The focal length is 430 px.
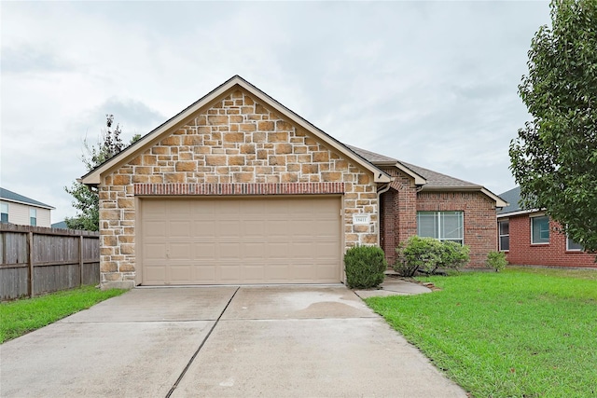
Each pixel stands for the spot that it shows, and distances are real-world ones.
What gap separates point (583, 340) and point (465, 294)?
3880 millimetres

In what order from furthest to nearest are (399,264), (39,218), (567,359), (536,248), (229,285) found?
(39,218) → (536,248) → (399,264) → (229,285) → (567,359)

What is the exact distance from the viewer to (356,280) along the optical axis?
10.5m

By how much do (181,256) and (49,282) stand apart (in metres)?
3.48

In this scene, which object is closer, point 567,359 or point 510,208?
point 567,359

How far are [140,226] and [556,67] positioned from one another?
10.4 meters

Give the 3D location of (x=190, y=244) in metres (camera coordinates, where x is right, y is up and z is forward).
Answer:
(-2.89, -1.23, 11.44)

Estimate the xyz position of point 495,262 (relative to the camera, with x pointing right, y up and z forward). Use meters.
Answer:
(7.18, -2.31, 15.50)

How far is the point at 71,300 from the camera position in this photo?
30.3 ft

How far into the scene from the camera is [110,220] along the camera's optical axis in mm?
11062

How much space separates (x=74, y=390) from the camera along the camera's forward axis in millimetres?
4262

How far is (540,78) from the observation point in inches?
356

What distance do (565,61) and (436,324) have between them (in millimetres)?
5931

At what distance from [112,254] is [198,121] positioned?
4126mm

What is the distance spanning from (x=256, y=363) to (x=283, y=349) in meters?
0.62

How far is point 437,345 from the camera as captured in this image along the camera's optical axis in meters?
5.36

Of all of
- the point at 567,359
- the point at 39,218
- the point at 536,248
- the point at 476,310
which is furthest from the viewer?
the point at 39,218

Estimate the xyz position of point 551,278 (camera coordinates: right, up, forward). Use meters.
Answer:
(7.90, -2.47, 13.27)

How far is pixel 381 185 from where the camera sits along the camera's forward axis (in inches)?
455

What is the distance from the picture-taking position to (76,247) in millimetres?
12828

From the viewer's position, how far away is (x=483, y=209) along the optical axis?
16203mm

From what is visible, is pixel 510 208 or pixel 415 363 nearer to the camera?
pixel 415 363

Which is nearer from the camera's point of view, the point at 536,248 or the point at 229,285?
the point at 229,285
